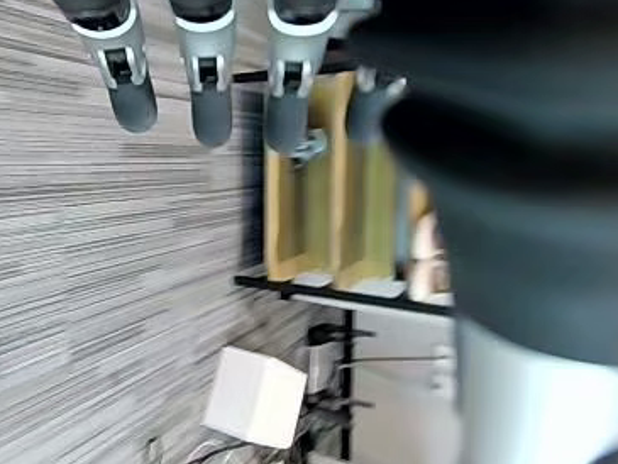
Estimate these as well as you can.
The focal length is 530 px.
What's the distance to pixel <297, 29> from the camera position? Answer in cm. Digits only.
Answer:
12
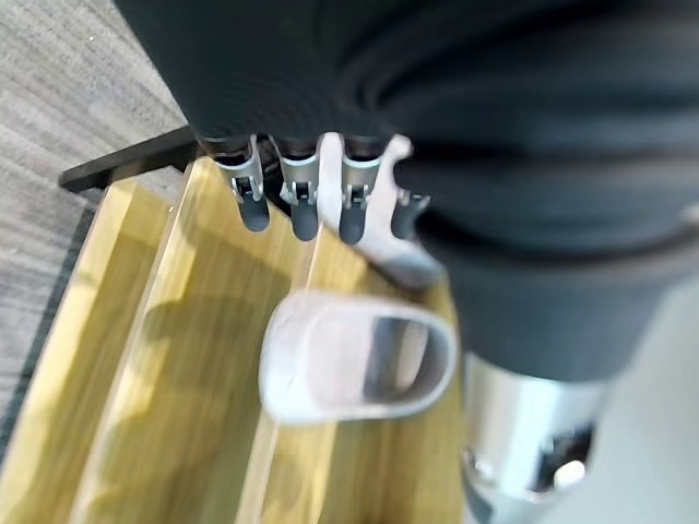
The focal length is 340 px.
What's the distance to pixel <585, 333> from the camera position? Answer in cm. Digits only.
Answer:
6
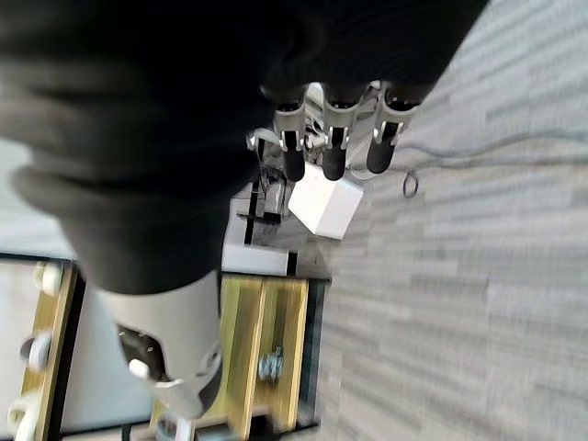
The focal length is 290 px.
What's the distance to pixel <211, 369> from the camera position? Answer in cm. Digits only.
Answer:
9
